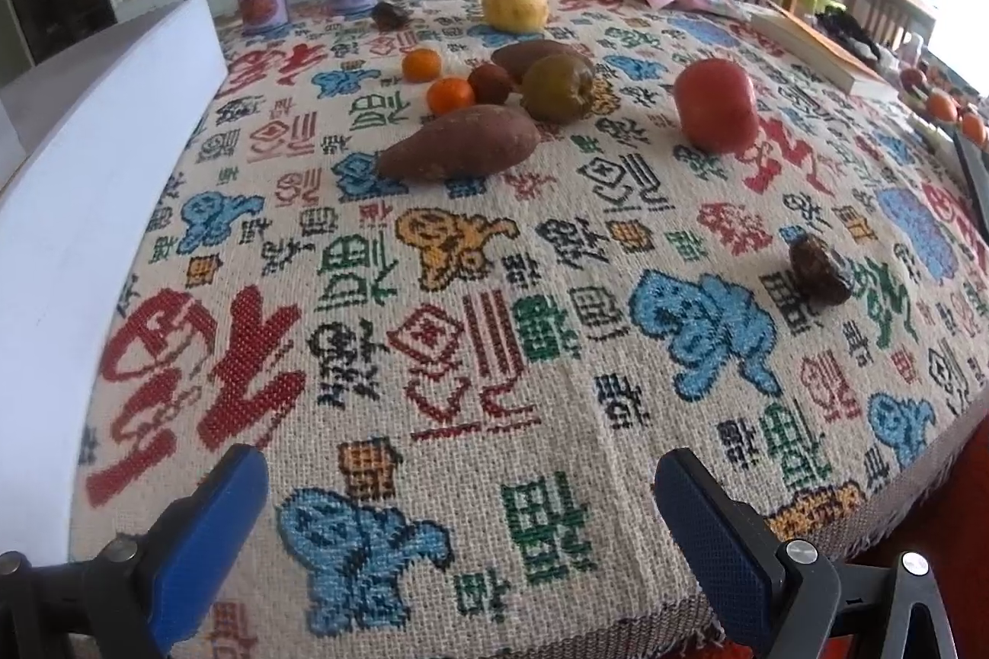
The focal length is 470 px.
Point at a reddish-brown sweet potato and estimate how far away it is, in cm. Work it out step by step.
Pixel: (484, 139)
Edge pixels: (376, 166), (536, 126)
Apparent size = √((536 − 376)² + (166 − 126)²) = 165 px
Real size ≈ 9.1 cm
Depth = focal length × real size ÷ apparent size = 470 × 9.1 ÷ 165 = 25.9 cm
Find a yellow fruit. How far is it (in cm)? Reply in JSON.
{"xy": [517, 8], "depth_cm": 37.8}
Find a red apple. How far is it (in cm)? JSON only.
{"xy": [716, 97], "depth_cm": 23.9}
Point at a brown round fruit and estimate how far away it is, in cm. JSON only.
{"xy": [492, 84], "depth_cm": 29.6}
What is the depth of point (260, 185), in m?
0.271
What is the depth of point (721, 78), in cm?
23.5
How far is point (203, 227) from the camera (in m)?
0.251
